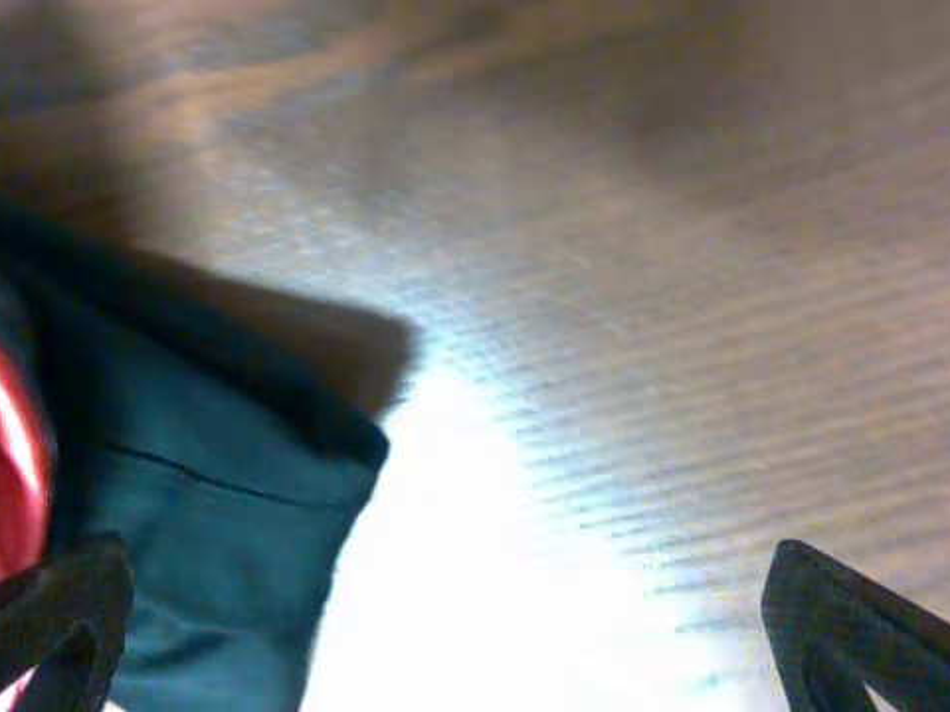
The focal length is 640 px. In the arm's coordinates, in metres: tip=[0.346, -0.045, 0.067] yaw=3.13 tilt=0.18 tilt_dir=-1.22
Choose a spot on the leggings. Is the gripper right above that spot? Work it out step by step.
Leggings: at (194, 475)
Going straight down, the gripper lands at: (467, 407)
Offset right in the image ≈ -0.066 m
Offset up in the image ≈ -0.012 m
Image right, in the arm's axes = (cos(yaw), sin(yaw)) = (cos(3.13), sin(3.13)) = (-1.000, 0.012)
Image up, in the arm's axes = (-sin(yaw), cos(yaw)) = (-0.012, -1.000)
Move = offset right × image right + offset up × image up = -0.066 × (-1.000, 0.012) + (-0.012) × (-0.012, -1.000) = (0.066, 0.011) m
Target = tip + move = (0.346, -0.045) + (0.066, 0.011) = (0.412, -0.034) m
Length of the move = √(0.066² + 0.011²) = 0.067 m
Lined up (within 0.02 m)? 0.067 ≥ 0.02, so no
